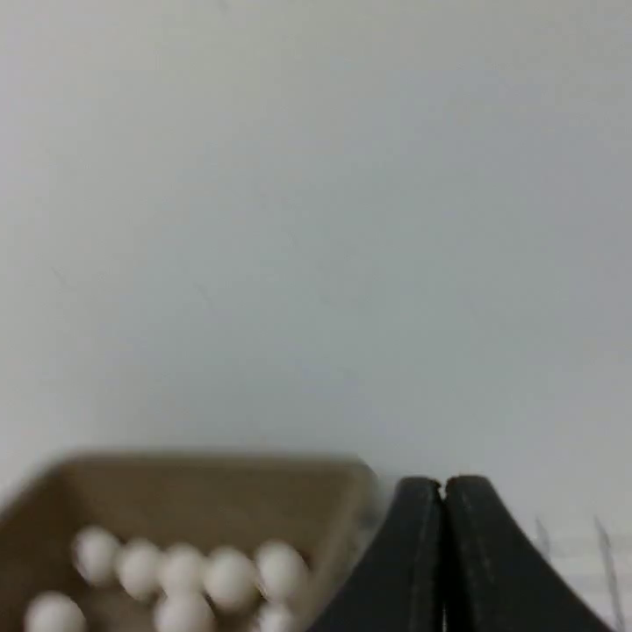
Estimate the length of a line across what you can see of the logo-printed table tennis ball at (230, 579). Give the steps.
Physical size ≈ 4.1 cm
Edge pixels: (204, 579), (256, 579)
Size in the image = 256 − 204 = 52 px
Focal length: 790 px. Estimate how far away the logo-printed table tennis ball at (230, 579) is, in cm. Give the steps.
Depth = focal length × physical size / size in the image = 790 × 4.1 / 52 = 62.3 cm
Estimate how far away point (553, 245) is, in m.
0.577
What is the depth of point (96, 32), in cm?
56.6
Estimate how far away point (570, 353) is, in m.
0.606
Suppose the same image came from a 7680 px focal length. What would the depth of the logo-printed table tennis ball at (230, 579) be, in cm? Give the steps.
Depth = focal length × physical size / size in the image = 7680 × 4.1 / 52 = 605.5 cm
